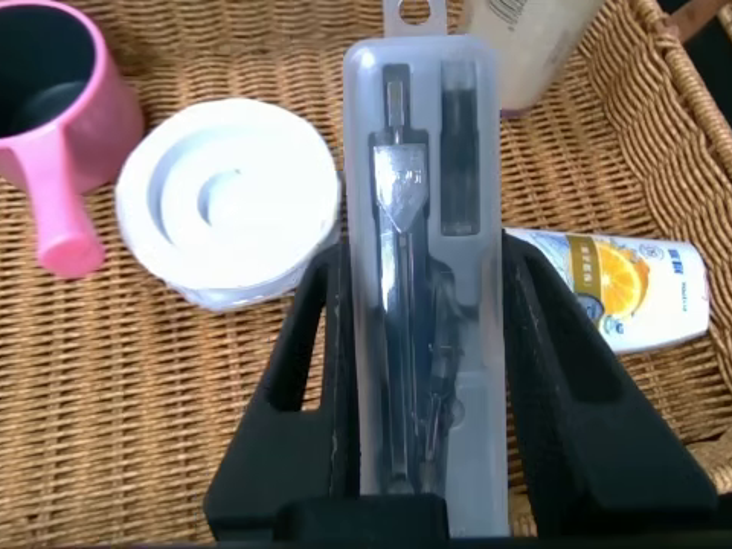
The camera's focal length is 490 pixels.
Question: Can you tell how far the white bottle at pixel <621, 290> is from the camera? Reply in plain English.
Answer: The distance from the camera to the white bottle at pixel <621, 290> comes out to 8.6 in.

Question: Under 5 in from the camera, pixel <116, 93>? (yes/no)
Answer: no

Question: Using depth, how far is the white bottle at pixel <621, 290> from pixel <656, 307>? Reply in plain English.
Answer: The Euclidean distance from the white bottle at pixel <621, 290> to pixel <656, 307> measures 0.7 in.

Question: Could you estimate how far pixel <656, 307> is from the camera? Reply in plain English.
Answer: Relative to the camera, pixel <656, 307> sits at a depth of 8.6 in.

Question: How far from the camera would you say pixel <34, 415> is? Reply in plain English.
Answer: The distance between the lens and pixel <34, 415> is 9.2 in.

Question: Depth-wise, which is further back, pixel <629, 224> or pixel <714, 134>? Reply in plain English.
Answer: Of pixel <629, 224> and pixel <714, 134>, the camera is farther from pixel <629, 224>.

